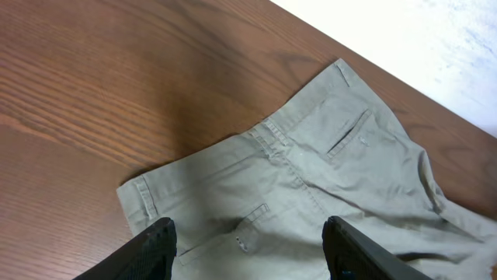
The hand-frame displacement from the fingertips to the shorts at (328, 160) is 12.9 centimetres to the right, 14.1 centimetres down and 29.0 centimetres forward.
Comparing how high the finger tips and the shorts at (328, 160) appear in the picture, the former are lower.
